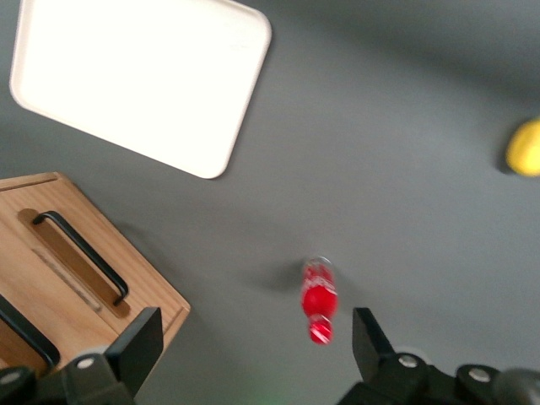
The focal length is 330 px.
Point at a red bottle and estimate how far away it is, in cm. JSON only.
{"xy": [319, 297], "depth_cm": 45.4}
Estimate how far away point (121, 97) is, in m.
0.53
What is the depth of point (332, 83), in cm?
50.1
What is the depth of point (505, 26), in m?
0.47
